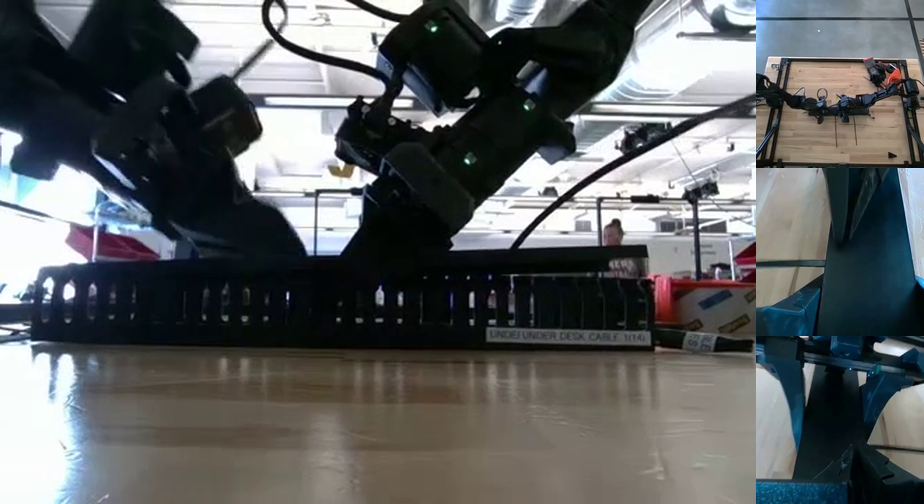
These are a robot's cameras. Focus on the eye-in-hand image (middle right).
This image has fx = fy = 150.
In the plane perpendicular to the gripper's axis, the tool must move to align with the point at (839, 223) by 1.8 centimetres to the left and 4.2 centimetres up.
